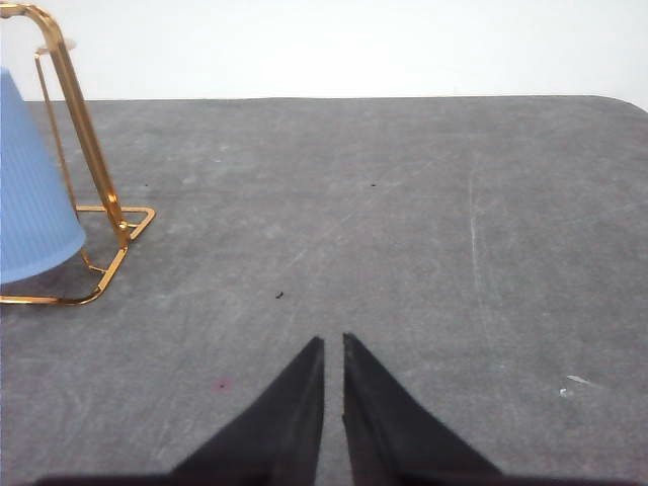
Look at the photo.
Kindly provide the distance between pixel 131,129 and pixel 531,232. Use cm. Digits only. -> 49.0
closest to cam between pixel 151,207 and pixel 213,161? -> pixel 151,207
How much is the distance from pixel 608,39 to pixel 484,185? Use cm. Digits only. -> 37.7
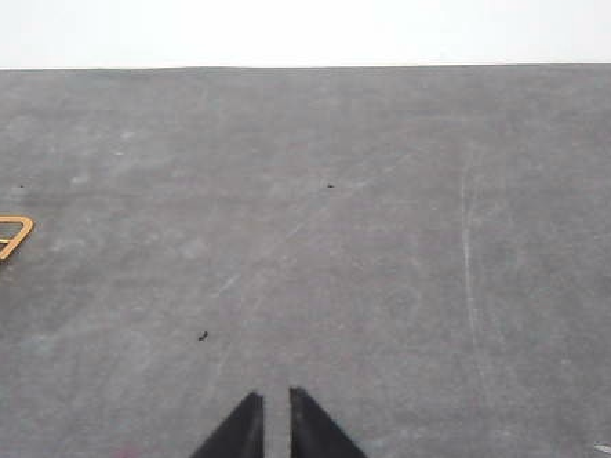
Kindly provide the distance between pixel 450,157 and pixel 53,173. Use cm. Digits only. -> 30.5
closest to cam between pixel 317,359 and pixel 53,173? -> pixel 317,359
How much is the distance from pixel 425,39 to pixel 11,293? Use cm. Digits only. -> 51.5
